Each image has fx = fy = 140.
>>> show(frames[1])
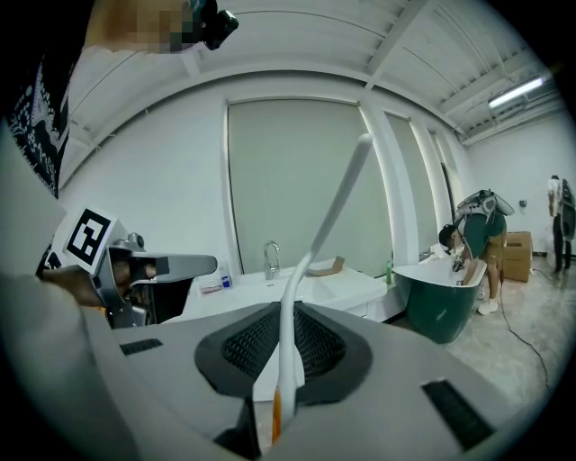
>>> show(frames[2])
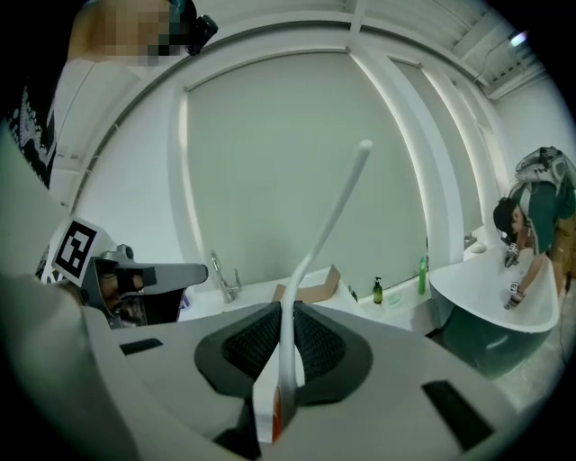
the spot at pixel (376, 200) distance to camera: 74.1 cm.
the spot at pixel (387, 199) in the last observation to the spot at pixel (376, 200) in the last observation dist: 8.1 cm.
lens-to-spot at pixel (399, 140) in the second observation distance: 67.9 cm.
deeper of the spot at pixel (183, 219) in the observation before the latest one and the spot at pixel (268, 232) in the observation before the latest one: The spot at pixel (268, 232) in the observation before the latest one.
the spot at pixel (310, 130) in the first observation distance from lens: 114.5 cm.
